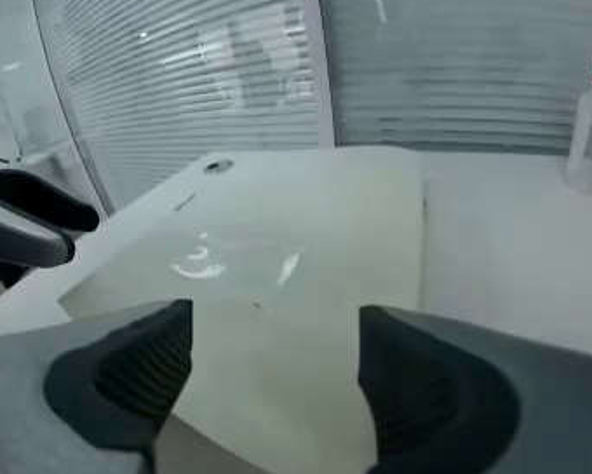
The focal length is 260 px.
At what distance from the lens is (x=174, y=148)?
67.7 cm

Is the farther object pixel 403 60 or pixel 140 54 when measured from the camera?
pixel 140 54

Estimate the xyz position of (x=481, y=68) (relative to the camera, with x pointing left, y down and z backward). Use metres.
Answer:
(-0.308, -0.249, -0.324)

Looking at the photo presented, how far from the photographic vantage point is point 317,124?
0.488 meters

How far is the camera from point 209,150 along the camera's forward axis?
634mm

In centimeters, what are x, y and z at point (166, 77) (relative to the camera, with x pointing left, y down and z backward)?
(32.8, -39.4, -53.2)

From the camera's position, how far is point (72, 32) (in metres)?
0.521

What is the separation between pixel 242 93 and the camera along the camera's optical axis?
0.498m

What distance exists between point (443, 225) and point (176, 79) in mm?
638

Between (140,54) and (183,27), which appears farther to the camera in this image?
(140,54)

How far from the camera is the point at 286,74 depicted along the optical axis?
1.447 feet

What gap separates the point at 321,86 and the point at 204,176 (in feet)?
0.912

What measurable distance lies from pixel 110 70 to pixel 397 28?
79.8 cm

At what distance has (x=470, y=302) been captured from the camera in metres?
0.214

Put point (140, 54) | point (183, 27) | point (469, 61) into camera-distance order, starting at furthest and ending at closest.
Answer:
point (140, 54)
point (183, 27)
point (469, 61)

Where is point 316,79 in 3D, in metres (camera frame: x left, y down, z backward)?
(-0.042, -0.281, -0.418)

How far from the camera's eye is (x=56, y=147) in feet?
3.252

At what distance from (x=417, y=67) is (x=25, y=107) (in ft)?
6.228

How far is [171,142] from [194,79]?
21.9 centimetres

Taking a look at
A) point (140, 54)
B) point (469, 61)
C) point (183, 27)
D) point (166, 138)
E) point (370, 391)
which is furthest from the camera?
point (166, 138)

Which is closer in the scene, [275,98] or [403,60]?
[403,60]

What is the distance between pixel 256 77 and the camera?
1.524ft

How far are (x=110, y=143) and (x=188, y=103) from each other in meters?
0.476
